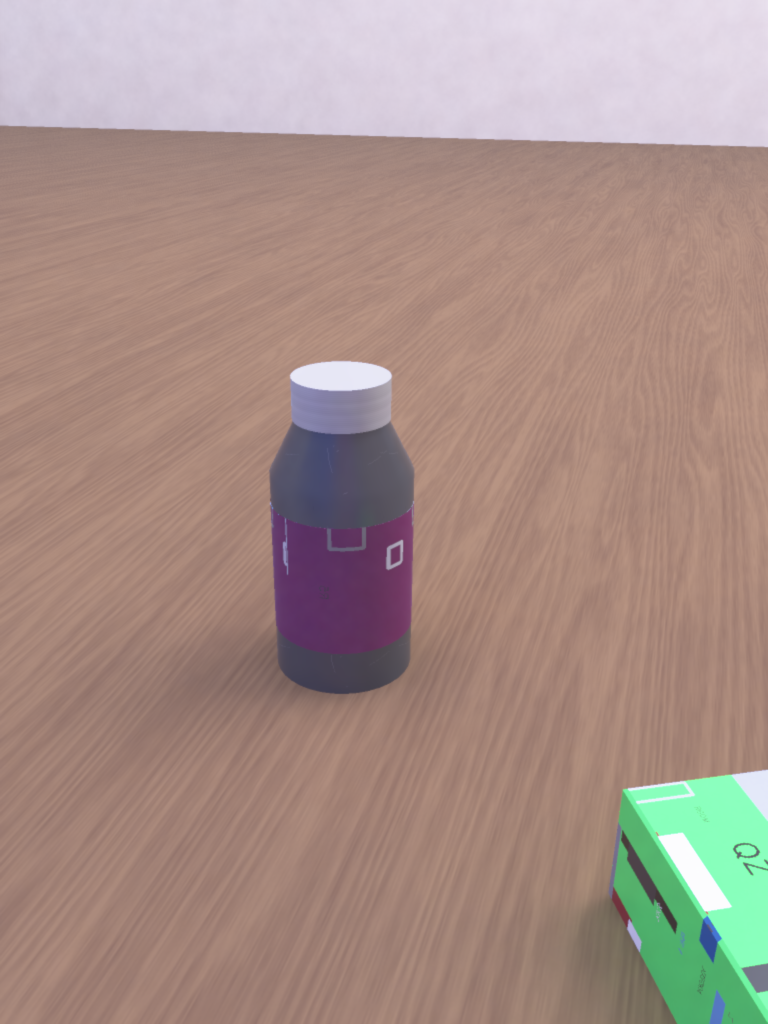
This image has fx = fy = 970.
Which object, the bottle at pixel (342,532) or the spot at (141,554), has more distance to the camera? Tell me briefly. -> The spot at (141,554), by depth.
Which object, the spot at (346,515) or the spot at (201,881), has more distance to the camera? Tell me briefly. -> The spot at (346,515), by depth.
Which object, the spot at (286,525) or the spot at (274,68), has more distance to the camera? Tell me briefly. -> The spot at (274,68), by depth.
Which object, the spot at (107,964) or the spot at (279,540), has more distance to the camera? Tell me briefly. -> The spot at (279,540), by depth.
